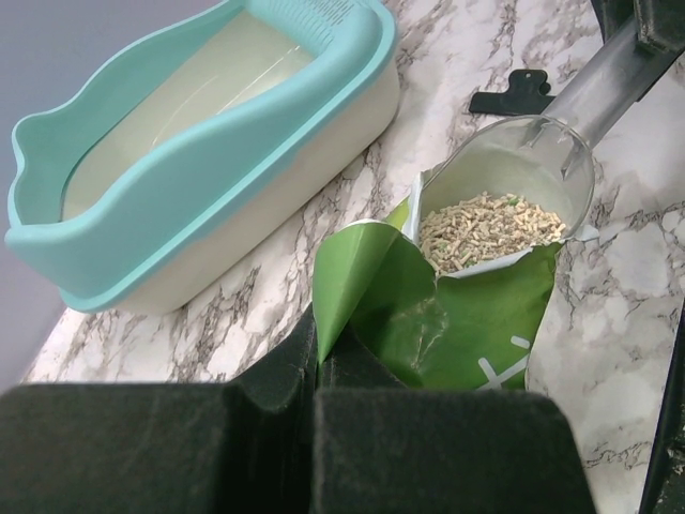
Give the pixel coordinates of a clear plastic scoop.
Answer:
(524, 172)

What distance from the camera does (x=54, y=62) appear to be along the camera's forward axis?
21.96 inches

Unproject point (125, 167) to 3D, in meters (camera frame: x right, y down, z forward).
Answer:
(-0.331, -0.142, 0.627)

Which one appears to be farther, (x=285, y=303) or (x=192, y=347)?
(x=192, y=347)

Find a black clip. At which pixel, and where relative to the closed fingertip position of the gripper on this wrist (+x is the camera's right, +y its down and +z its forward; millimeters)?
(513, 91), offset (171, -186, 258)

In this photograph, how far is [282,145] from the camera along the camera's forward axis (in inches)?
15.67

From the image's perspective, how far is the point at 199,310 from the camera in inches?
19.32

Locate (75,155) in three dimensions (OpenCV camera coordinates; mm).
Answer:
(-384, -151, 590)

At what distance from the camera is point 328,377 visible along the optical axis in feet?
0.278

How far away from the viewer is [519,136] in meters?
0.178

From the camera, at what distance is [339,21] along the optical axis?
428mm

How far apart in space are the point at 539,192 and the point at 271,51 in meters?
0.563

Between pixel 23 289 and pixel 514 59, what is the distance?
2.295 feet

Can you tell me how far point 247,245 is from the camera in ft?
1.545

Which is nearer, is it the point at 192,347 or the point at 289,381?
the point at 289,381

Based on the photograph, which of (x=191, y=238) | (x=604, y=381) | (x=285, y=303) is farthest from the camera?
(x=285, y=303)

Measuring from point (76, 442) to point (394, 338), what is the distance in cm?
11.6

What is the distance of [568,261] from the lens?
326 millimetres

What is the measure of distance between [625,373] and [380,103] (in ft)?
1.061
